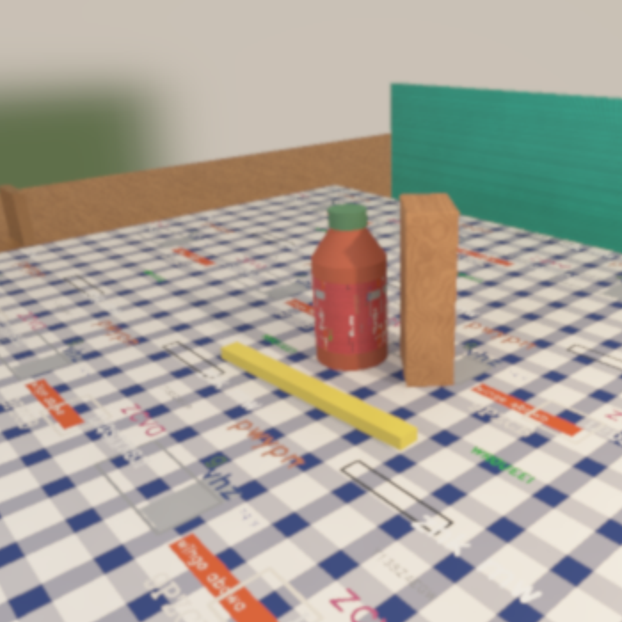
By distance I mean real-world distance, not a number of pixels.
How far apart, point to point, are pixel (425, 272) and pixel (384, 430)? approximately 11.3cm
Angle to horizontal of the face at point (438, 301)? approximately 90°
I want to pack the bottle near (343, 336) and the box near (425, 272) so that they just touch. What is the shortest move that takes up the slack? approximately 1.0cm
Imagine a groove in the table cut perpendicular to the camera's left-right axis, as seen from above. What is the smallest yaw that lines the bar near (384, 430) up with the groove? approximately 40°
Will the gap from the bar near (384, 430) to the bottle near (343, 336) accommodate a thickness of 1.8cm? yes
